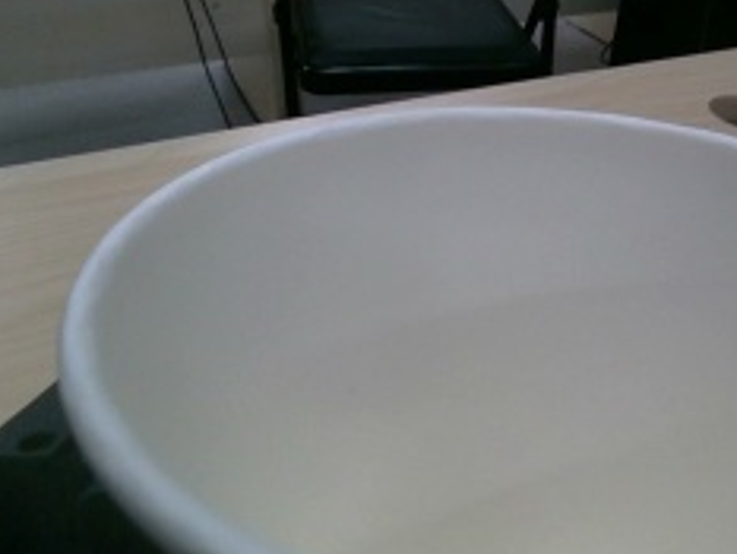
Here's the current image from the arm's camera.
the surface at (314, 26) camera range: 44.4 in
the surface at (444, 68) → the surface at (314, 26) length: 9.1 in
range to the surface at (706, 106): 16.0 in
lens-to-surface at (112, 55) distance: 55.1 in
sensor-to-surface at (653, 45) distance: 55.0 in
